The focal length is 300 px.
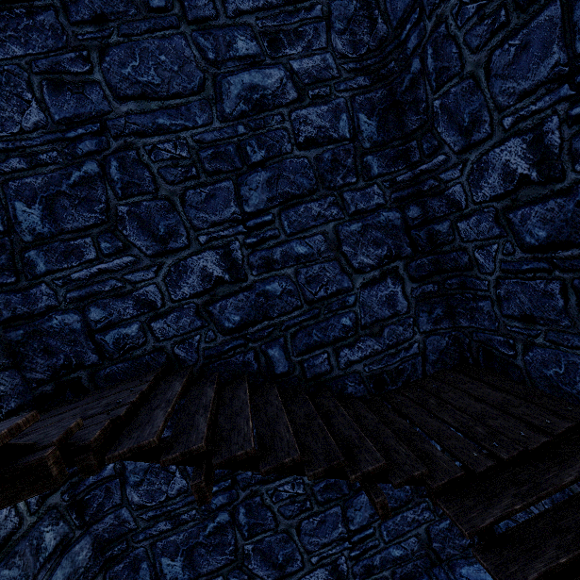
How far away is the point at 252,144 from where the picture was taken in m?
4.18

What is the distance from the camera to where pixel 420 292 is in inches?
185

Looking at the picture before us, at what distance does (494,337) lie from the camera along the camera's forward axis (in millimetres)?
4135

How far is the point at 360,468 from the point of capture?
8.47 ft

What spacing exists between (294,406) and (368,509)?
2.56 meters

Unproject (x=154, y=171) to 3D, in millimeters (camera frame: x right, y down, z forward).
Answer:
(-1777, -1555, 3978)

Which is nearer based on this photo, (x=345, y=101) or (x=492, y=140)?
(x=492, y=140)

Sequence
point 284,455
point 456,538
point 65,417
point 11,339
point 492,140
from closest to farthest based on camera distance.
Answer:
point 284,455 < point 65,417 < point 492,140 < point 11,339 < point 456,538

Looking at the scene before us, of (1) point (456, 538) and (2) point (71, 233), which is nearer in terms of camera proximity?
(2) point (71, 233)

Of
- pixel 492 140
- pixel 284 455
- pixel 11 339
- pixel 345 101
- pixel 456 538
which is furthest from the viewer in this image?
pixel 456 538

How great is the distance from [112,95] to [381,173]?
3740 millimetres

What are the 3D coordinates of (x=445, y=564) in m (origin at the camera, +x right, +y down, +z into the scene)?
(2.58, 4.54, 4.93)

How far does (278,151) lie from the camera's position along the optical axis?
4245 millimetres

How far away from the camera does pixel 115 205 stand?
3.91m

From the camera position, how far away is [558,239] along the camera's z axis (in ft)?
9.63

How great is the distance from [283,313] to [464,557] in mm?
5104

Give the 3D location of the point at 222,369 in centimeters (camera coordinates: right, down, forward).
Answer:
(-95, 111, 422)

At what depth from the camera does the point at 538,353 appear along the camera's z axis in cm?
355

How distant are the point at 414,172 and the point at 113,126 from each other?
4.14m

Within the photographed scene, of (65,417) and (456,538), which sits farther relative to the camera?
(456,538)

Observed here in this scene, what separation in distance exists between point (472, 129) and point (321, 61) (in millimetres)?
2320

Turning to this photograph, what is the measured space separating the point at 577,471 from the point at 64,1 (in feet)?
24.0

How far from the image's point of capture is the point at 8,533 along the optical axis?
3.00 metres
